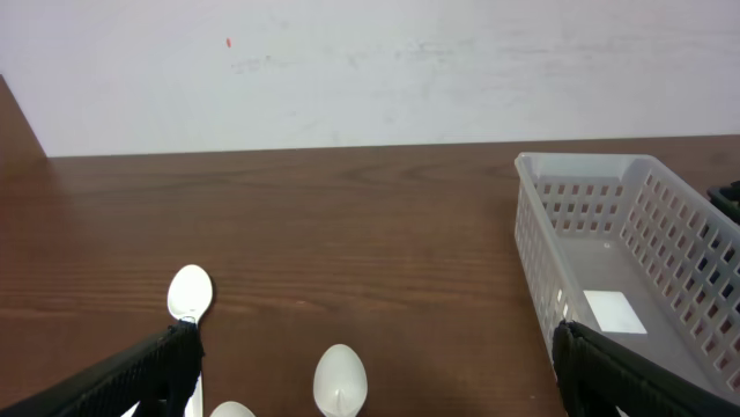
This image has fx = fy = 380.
What's nearer the fingertips, the white basket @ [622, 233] or the white plastic spoon @ [340, 378]? Answer in a sentence.
Considering the white basket and the white plastic spoon @ [340, 378], the one nearest the gripper tips turns out to be the white plastic spoon.
